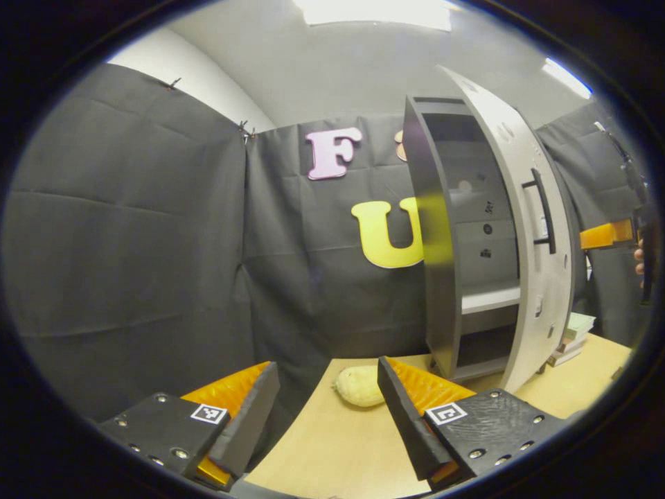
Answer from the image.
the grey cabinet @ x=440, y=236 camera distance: 18.2 inches
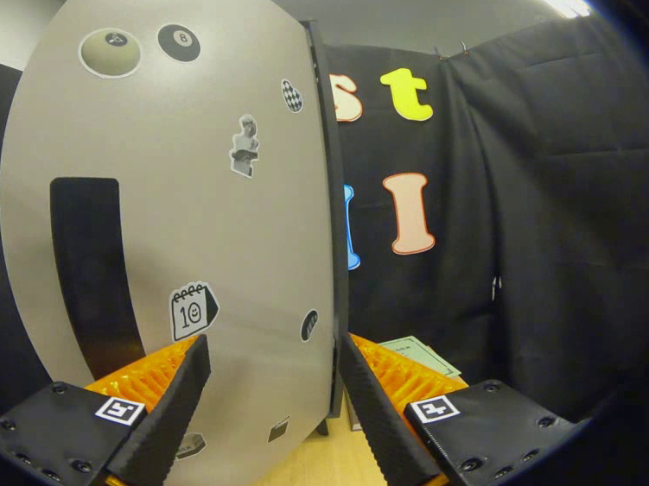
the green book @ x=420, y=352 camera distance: 25.8 inches
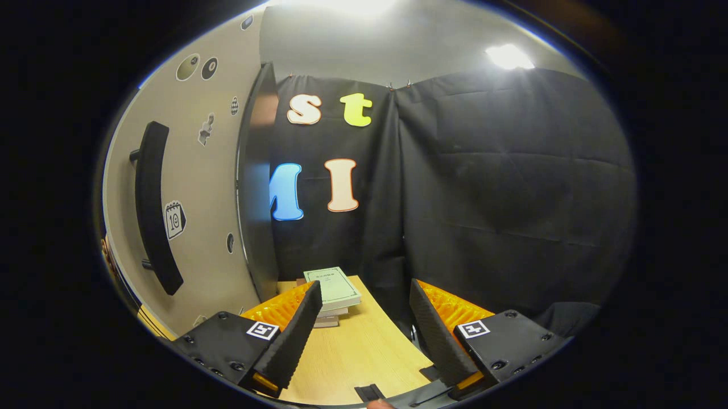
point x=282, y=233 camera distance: 31.6 inches
